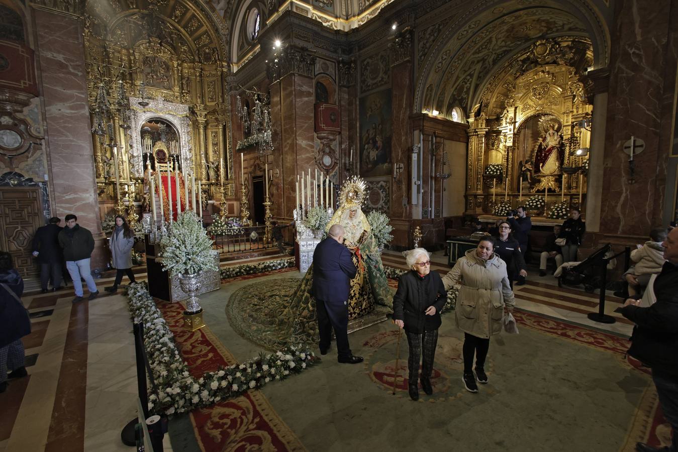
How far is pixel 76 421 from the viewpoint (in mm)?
3080

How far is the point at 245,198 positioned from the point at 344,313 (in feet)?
45.1

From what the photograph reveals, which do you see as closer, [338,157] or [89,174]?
[89,174]

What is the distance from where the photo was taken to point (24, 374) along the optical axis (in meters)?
3.85

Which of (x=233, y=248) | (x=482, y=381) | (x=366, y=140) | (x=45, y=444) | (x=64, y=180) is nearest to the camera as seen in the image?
(x=45, y=444)

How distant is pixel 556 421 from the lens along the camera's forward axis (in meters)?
2.98

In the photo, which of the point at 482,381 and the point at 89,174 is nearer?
the point at 482,381

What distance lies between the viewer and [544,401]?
10.7 ft

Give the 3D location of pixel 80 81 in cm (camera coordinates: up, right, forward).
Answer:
(378, -675, 816)

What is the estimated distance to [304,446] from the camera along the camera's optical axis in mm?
2717

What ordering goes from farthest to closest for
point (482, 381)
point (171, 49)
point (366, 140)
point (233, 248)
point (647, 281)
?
point (171, 49) → point (366, 140) → point (233, 248) → point (647, 281) → point (482, 381)

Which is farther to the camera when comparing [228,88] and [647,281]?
[228,88]

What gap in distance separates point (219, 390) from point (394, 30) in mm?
12154

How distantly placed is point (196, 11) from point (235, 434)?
65.6 ft

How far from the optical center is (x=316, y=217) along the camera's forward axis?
30.5 feet

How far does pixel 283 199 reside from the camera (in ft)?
43.9

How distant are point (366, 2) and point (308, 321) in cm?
1319

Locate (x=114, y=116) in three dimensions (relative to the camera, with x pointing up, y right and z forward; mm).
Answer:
(5300, -10893, 15172)

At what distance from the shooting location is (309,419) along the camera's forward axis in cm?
304

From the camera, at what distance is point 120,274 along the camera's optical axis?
7250mm

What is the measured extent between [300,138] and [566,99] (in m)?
9.68

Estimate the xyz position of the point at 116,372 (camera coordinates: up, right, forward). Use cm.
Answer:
(-184, -279, 392)

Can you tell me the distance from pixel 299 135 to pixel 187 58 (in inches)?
395
